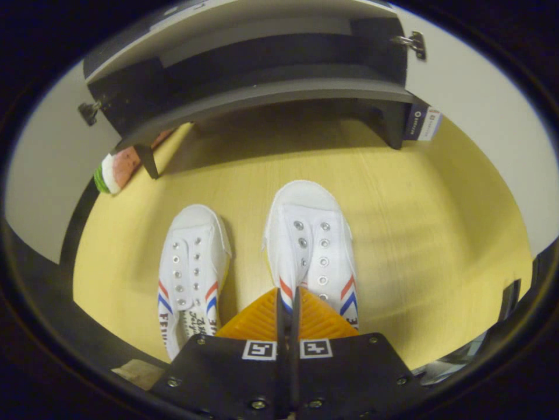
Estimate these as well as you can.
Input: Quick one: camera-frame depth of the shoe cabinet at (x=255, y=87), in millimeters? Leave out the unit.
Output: 200
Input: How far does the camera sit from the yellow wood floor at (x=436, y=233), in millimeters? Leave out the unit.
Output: 169
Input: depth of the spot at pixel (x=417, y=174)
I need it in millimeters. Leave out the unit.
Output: 220
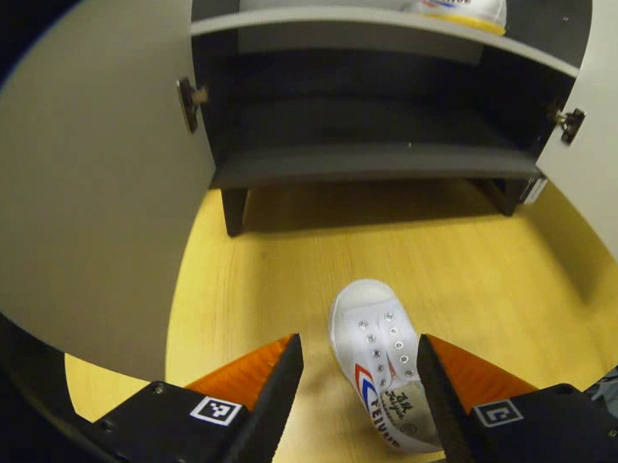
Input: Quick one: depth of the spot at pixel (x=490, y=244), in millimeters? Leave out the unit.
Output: 353
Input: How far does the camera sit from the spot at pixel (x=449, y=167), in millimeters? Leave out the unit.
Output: 282
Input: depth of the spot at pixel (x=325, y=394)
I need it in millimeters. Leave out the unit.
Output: 239
